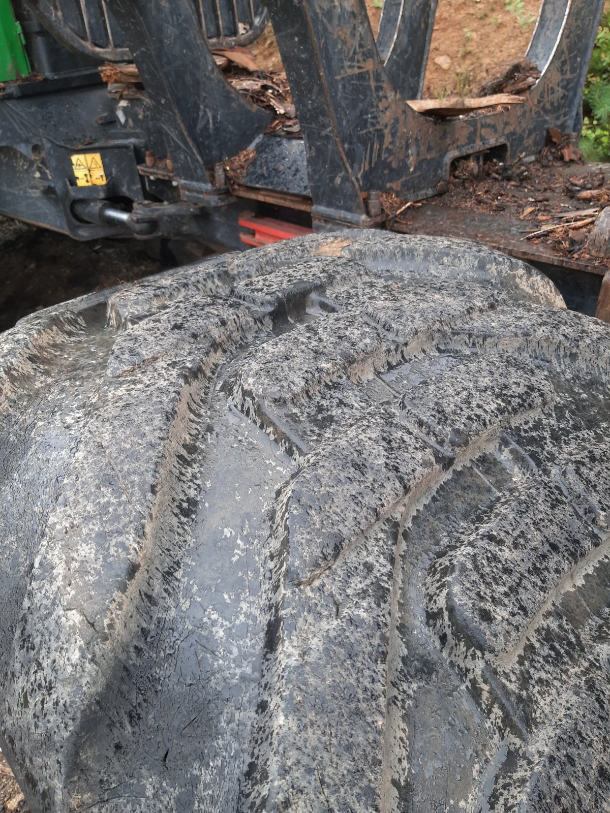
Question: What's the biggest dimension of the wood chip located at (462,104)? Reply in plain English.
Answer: I'd say 0.28 meters.

